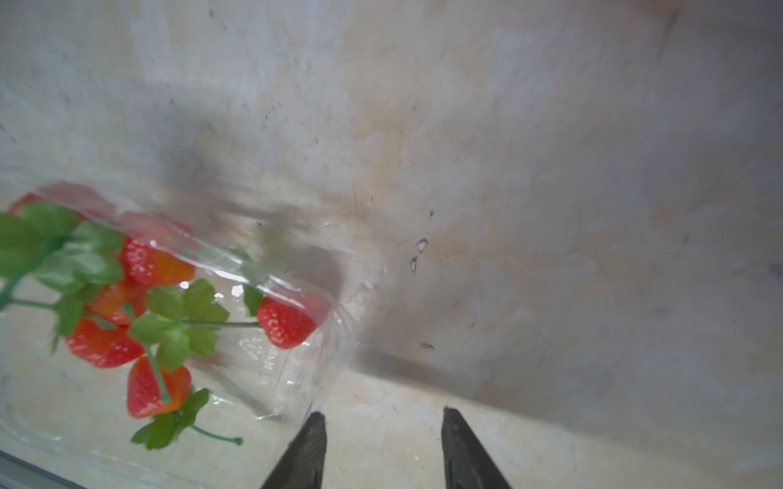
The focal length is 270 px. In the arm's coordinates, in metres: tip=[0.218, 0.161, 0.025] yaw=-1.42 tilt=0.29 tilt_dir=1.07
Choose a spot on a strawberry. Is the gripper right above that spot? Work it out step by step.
Strawberry: pixel (145, 404)
Where the gripper would land: (396, 384)
Offset right in the picture ≈ -0.086 m
Offset up in the picture ≈ -0.001 m
Picture right, in the arm's axes = (cos(yaw), sin(yaw)) = (cos(-1.42), sin(-1.42)) = (0.150, -0.989)
Picture up, in the arm's axes = (-sin(yaw), cos(yaw)) = (0.989, 0.150)
Move = offset right × picture right + offset up × picture up = -0.086 × (0.150, -0.989) + (-0.001) × (0.989, 0.150) = (-0.014, 0.085) m
Goal = tip + move = (0.218, 0.161) + (-0.014, 0.085) = (0.204, 0.246) m
Length of the move = √((-0.014)² + 0.085²) = 0.086 m
Lined up (within 0.02 m)? 0.086 ≥ 0.02, so no
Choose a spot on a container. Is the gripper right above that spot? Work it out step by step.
Container: pixel (63, 411)
Where the gripper would land: (396, 384)
Offset right in the picture ≈ -0.207 m
Offset up in the picture ≈ -0.060 m
Picture right, in the arm's axes = (cos(yaw), sin(yaw)) = (cos(-1.42), sin(-1.42)) = (0.150, -0.989)
Picture up, in the arm's axes = (-sin(yaw), cos(yaw)) = (0.989, 0.150)
Move = offset right × picture right + offset up × picture up = -0.207 × (0.150, -0.989) + (-0.060) × (0.989, 0.150) = (-0.090, 0.196) m
Goal = tip + move = (0.218, 0.161) + (-0.090, 0.196) = (0.128, 0.357) m
Length of the move = √((-0.090)² + 0.196²) = 0.216 m
Lined up (within 0.02 m)? 0.216 ≥ 0.02, so no
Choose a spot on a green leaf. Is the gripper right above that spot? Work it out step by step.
Green leaf: pixel (202, 335)
Where the gripper would land: (396, 384)
Offset right in the picture ≈ -0.062 m
Offset up in the picture ≈ 0.025 m
Picture right, in the arm's axes = (cos(yaw), sin(yaw)) = (cos(-1.42), sin(-1.42)) = (0.150, -0.989)
Picture up, in the arm's axes = (-sin(yaw), cos(yaw)) = (0.989, 0.150)
Move = offset right × picture right + offset up × picture up = -0.062 × (0.150, -0.989) + 0.025 × (0.989, 0.150) = (0.015, 0.065) m
Goal = tip + move = (0.218, 0.161) + (0.015, 0.065) = (0.233, 0.226) m
Length of the move = √(0.015² + 0.065²) = 0.067 m
Lined up (within 0.02 m)? 0.067 ≥ 0.02, so no
